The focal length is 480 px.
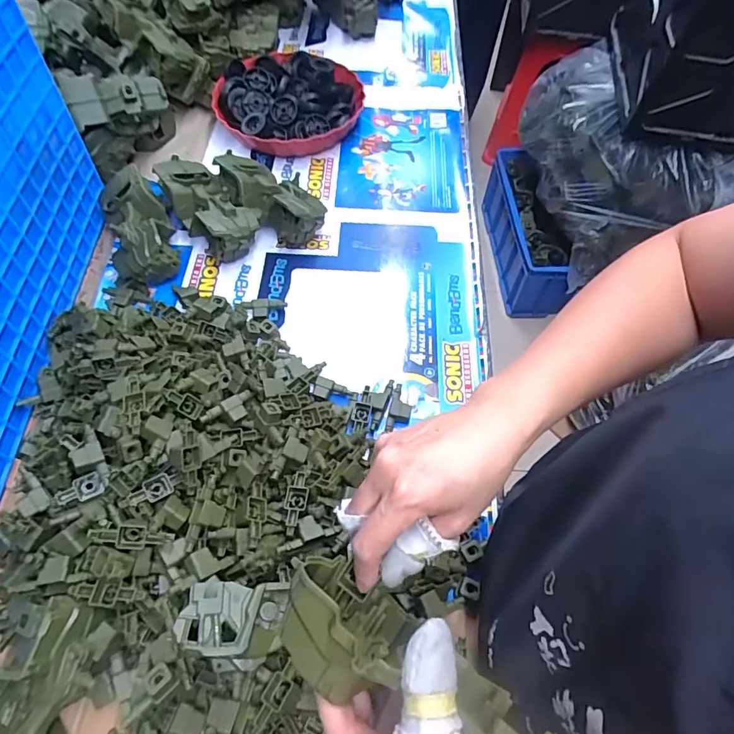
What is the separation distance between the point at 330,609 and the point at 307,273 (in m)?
0.516

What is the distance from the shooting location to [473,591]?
459 millimetres

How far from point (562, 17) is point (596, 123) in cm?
46.1

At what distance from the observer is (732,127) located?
1.054m

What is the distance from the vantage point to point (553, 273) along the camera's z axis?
1338mm

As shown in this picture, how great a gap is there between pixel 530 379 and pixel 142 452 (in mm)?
359

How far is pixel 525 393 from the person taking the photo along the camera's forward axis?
0.289m

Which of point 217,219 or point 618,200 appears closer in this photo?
point 217,219

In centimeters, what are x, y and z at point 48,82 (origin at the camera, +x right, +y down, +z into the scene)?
(-35.5, -31.7, 54.0)

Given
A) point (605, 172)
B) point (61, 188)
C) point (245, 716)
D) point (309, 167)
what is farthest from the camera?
point (605, 172)

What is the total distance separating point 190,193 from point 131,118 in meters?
0.158

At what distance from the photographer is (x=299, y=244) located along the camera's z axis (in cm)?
68.5

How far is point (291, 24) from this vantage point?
1.005 metres

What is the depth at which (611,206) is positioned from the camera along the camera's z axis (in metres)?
1.172

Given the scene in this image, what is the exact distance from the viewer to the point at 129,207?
0.649 meters

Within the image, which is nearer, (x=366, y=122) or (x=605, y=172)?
(x=366, y=122)

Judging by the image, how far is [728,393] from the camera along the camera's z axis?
0.194 meters

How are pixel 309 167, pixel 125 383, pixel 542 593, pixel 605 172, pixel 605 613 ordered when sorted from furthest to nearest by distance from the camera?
pixel 605 172, pixel 309 167, pixel 125 383, pixel 542 593, pixel 605 613

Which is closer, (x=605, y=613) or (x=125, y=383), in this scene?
(x=605, y=613)

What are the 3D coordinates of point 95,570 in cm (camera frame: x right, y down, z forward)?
(-22.3, 16.8, 39.8)

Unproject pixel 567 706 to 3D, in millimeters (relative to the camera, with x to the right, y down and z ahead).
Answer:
(106, 179, 254)

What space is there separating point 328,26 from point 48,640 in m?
1.123

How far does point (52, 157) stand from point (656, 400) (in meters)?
0.657
